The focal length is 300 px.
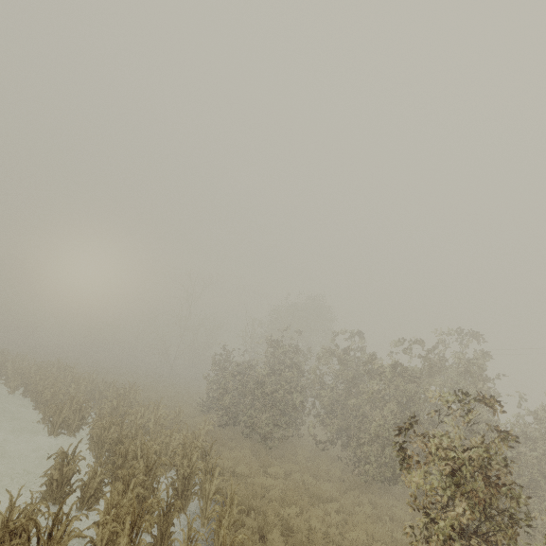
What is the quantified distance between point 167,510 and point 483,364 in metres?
12.7

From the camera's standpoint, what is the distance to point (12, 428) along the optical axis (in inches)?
571

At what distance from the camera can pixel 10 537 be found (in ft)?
16.8

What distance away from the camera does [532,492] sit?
10.5m

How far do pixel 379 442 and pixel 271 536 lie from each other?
6.53m

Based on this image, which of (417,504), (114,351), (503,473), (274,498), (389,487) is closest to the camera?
(417,504)

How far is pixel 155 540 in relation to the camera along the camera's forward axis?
650 cm

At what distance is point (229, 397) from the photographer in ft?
59.7

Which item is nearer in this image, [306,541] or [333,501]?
[306,541]

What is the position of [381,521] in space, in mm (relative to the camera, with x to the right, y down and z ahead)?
(3723, 8561, 10315)

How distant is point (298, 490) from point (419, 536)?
666cm

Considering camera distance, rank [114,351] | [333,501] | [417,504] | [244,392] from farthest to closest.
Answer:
[114,351] > [244,392] > [333,501] > [417,504]

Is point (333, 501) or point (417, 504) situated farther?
point (333, 501)

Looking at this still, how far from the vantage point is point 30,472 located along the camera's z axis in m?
10.6

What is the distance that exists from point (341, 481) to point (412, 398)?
4938 millimetres

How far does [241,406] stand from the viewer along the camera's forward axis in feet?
55.0

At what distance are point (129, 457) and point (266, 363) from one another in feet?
41.1

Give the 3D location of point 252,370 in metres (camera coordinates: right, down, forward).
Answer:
(-1.33, 6.39, 19.52)

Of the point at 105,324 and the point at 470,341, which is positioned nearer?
the point at 470,341

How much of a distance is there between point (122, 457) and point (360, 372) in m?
12.0

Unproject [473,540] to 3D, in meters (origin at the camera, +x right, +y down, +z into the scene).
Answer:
(2.90, 3.89, 4.35)

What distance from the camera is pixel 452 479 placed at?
5.05 metres
